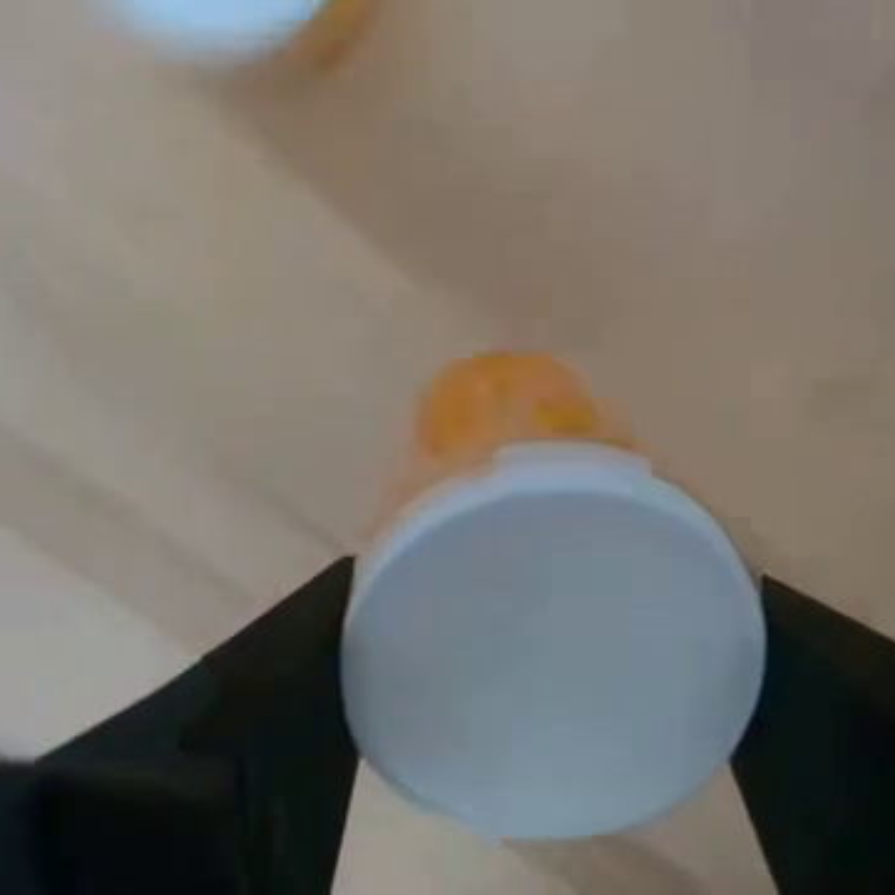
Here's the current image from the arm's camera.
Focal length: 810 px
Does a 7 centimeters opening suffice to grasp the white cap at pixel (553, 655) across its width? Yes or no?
yes

